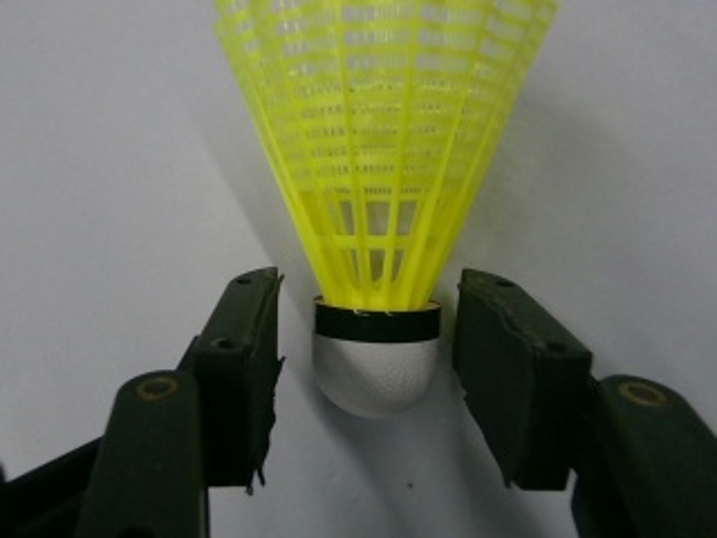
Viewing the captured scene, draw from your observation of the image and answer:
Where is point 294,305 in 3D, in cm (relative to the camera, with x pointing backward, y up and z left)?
(-11.9, -0.9, 1.6)

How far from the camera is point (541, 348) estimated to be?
0.068 metres

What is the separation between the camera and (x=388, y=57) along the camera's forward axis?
0.079m

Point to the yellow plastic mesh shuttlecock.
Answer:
[384,178]

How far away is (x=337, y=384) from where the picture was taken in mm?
98

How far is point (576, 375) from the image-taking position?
0.068m

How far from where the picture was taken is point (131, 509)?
0.045 m

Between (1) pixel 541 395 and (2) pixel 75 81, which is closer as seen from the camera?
(1) pixel 541 395

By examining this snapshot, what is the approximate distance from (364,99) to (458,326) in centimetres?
4.4

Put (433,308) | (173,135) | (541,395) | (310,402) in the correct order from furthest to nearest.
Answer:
(173,135)
(310,402)
(433,308)
(541,395)

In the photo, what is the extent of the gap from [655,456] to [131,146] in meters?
0.138

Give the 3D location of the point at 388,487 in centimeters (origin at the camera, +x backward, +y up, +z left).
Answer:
(-10.8, -4.8, -0.6)

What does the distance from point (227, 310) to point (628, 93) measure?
0.107m

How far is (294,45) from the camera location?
0.081 meters

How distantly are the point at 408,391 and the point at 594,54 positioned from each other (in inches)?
3.71

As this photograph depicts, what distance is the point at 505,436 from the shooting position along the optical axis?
76 mm

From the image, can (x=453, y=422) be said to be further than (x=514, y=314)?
Yes

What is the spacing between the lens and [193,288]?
124mm
